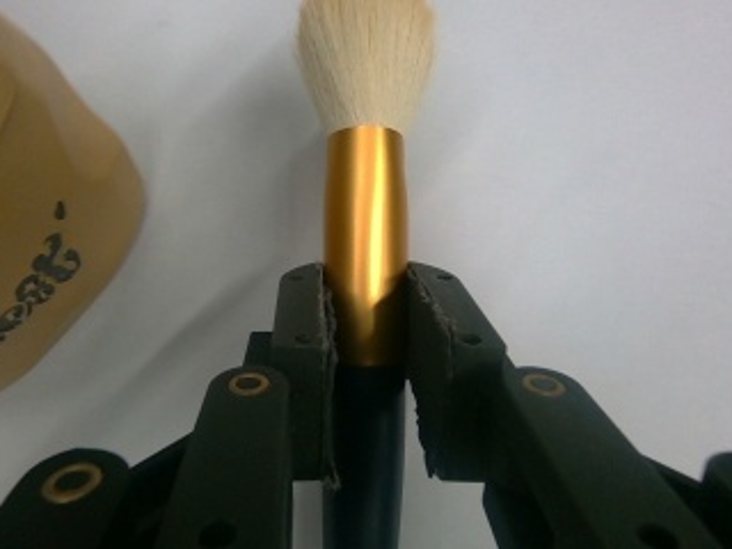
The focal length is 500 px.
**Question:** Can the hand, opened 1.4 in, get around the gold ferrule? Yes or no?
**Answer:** Yes.

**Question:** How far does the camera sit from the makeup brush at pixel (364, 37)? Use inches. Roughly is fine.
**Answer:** 4 in.

